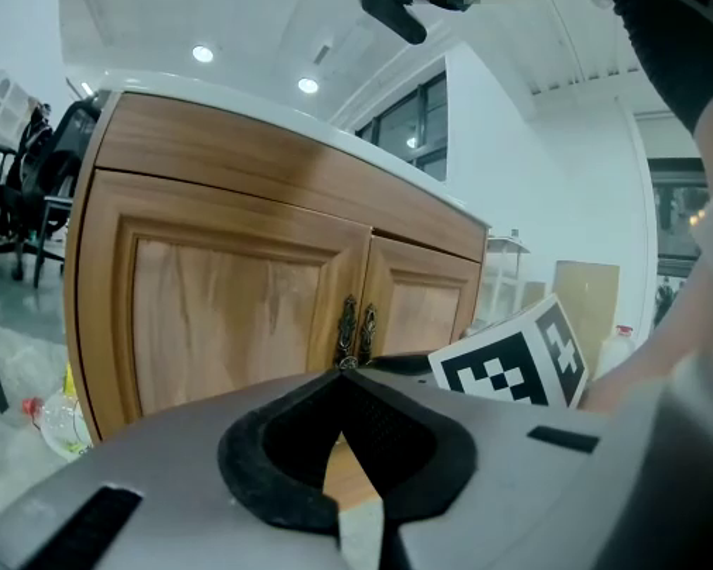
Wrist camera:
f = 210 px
Question: please estimate depth for the spot at pixel x=289, y=220
Measure in cm. No need to be exact. Write numbers in words.
Answer: Eighteen centimetres.

Question: Could you check if the spot at pixel x=372, y=95 is closer to the camera than 700 centimetres? Yes or no?
Answer: Yes.

Question: I need to know which of the spot at pixel x=520, y=332 and the spot at pixel x=200, y=261 is farther from the camera.
Answer: The spot at pixel x=200, y=261.

Question: need distance the spot at pixel x=205, y=266 to the spot at pixel x=372, y=95
Measure in cm. No need to be exact. Write numbers in words.
Answer: Five hundred seventy-six centimetres.

Question: Is the spot at pixel x=205, y=266 nearer the camera than the spot at pixel x=413, y=317, or is it the reverse?
Answer: The spot at pixel x=205, y=266.

Question: Estimate depth: the spot at pixel x=178, y=283. Measure in cm. No need to be exact. Write numbers in words.
Answer: Fourteen centimetres.

Question: What distance separates the spot at pixel x=520, y=332 from the spot at pixel x=200, y=261 in cm? No need to be exact. Write numbers in words.
Answer: Twenty-two centimetres.

Question: Quick check: how far is the spot at pixel x=413, y=317 from the spot at pixel x=178, y=283 in cm? No need to be exact. Write numbers in words.
Answer: Twenty-eight centimetres.

